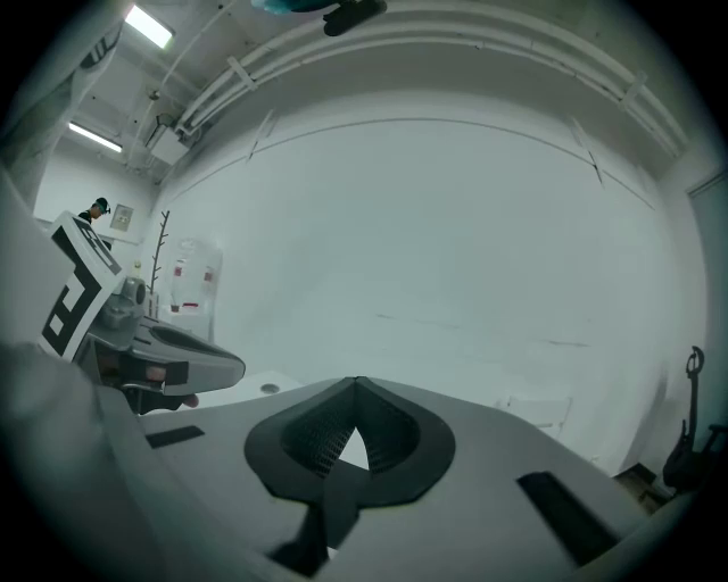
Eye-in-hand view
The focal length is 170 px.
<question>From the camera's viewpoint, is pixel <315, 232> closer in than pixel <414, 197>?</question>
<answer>nope</answer>
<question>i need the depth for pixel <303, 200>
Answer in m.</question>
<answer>0.824m</answer>
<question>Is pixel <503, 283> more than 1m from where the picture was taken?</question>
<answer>nope</answer>
